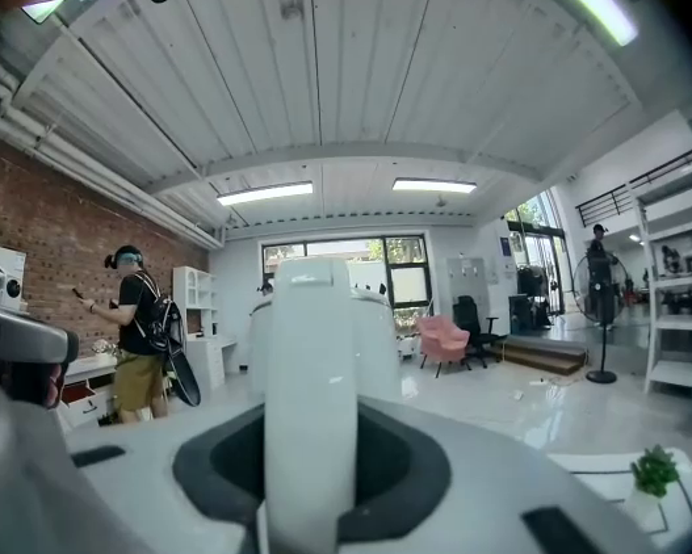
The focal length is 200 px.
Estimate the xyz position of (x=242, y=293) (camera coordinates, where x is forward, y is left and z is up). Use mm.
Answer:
(3609, 2059, -301)

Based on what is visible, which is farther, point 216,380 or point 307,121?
point 216,380

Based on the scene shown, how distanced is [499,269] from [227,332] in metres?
5.912

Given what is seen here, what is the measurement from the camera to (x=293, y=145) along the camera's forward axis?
197.9cm

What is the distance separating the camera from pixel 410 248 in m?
4.321

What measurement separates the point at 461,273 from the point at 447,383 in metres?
2.078

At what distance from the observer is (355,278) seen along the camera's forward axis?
4133mm

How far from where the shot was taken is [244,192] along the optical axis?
2095mm

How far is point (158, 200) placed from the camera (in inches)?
82.28

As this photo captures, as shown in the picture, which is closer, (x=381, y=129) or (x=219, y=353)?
(x=381, y=129)

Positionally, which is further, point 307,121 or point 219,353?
point 219,353

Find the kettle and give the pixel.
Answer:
(310,395)

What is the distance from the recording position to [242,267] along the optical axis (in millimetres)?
3700

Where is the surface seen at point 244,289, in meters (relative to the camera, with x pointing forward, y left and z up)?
(3.632, 2.007, -0.222)

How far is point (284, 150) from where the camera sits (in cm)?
199.4

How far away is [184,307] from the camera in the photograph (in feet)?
7.900

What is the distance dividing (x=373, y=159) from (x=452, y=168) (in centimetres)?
131.6

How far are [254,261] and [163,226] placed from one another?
180.6 centimetres
